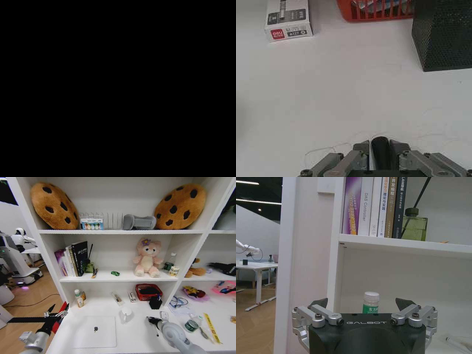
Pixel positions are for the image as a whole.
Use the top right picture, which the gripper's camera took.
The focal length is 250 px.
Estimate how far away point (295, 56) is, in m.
0.305
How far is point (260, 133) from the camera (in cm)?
23.8
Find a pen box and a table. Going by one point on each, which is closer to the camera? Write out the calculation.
Pen box: at (289, 7), depth ≈ 33.2 cm
Table: at (327, 97), depth ≈ 26.4 cm
Compare the depths: 26.4 < 33.2
Closer: table
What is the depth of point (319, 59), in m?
0.300
